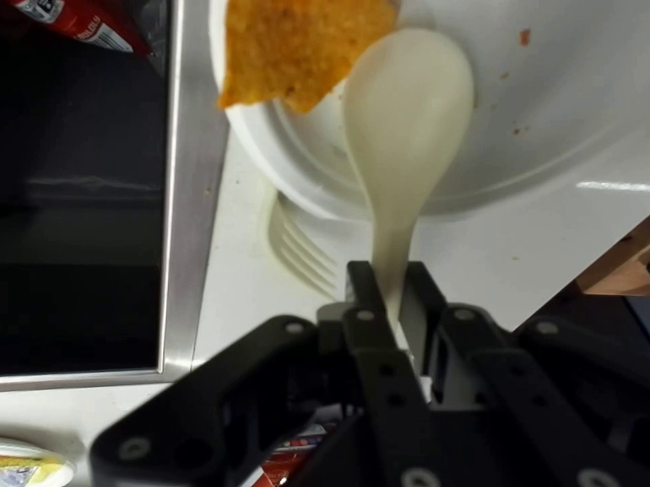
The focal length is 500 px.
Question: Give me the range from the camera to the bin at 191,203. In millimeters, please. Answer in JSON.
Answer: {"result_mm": 176}

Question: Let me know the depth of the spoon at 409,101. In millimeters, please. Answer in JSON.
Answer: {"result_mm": 148}

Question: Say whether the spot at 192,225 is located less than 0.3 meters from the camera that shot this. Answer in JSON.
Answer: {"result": true}

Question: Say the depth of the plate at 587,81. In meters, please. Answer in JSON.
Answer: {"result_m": 0.166}

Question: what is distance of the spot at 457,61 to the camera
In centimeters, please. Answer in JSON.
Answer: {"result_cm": 14.6}

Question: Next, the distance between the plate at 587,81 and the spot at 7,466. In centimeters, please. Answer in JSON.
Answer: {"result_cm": 38.2}

